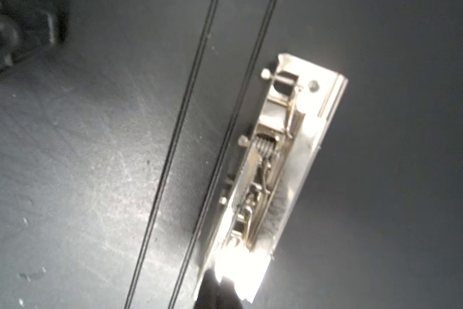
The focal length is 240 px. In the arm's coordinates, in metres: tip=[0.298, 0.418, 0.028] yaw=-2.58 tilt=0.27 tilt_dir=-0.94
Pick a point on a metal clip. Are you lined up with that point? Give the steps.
Metal clip: pixel (304, 89)
Spot straight below the gripper: (217, 266)
Error right in the image ≈ 0.034 m
Error up in the image ≈ 0.069 m
Image right, in the arm's axes = (cos(yaw), sin(yaw)) = (cos(-2.58), sin(-2.58)) = (-0.846, -0.533)
Image up, in the arm's axes = (-sin(yaw), cos(yaw)) = (0.533, -0.846)
Move = error right * image right + error up * image up = 0.034 * (-0.846, -0.533) + 0.069 * (0.533, -0.846) = (0.008, -0.076) m
New position = tip + move = (0.298, 0.418) + (0.008, -0.076) = (0.306, 0.342) m
Length of the move = sqrt(0.008^2 + (-0.076)^2) = 0.076 m
Lined up (within 0.02 m)? 0.076 >= 0.02, so no
